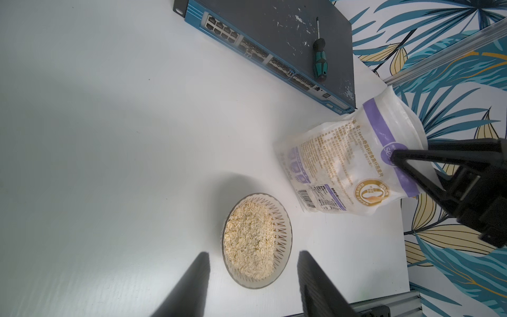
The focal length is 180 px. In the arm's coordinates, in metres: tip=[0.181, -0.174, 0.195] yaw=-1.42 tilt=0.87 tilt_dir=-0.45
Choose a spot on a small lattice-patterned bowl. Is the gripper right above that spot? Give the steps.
Small lattice-patterned bowl: at (280, 220)
Where the gripper would land: (178, 222)
Gap right in the picture ≈ 0.142 m
Gap up in the picture ≈ -0.002 m
Picture right, in the arm's axes = (cos(yaw), sin(yaw)) = (cos(-1.42), sin(-1.42)) = (0.150, -0.989)
Picture up, in the arm's axes = (-sin(yaw), cos(yaw)) = (0.989, 0.150)
Move = gap right × picture right + gap up × picture up = 0.142 × (0.150, -0.989) + (-0.002) × (0.989, 0.150) = (0.019, -0.141) m
Goal = tip + move = (0.181, -0.174) + (0.019, -0.141) = (0.200, -0.315) m
Distance to move = √(0.019² + (-0.141)²) = 0.142 m
Lined up (within 0.02 m)? 0.142 ≥ 0.02, so no
